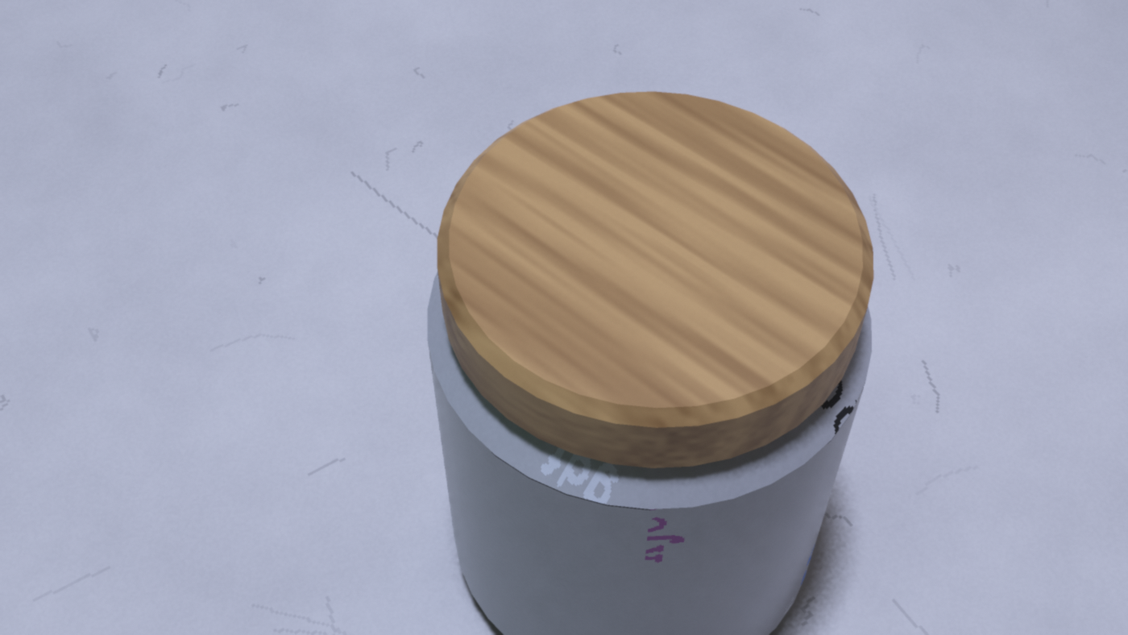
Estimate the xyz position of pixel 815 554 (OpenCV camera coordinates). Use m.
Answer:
(0.052, 0.049, 0.282)

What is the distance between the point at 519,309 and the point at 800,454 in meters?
0.05

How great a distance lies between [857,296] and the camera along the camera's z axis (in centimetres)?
20.3

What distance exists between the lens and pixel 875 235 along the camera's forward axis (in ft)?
1.10

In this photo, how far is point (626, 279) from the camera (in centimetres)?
20.5

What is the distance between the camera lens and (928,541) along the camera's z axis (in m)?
0.28

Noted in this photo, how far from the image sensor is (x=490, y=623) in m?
0.27

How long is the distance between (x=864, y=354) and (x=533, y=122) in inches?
2.60

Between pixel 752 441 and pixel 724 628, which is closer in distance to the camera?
pixel 752 441

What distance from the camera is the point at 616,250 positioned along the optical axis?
0.21m

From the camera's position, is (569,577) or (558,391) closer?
(558,391)

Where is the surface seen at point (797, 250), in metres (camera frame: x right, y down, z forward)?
(0.036, -0.010, 0.208)

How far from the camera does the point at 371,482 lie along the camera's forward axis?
0.961ft

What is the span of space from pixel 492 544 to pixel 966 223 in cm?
16.3

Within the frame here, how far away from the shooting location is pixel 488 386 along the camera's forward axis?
204mm

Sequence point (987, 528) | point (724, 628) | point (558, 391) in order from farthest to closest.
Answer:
point (987, 528) → point (724, 628) → point (558, 391)

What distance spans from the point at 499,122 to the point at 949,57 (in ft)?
0.41

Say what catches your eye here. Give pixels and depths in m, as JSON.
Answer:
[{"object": "jar", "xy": [646, 365], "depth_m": 0.195}]
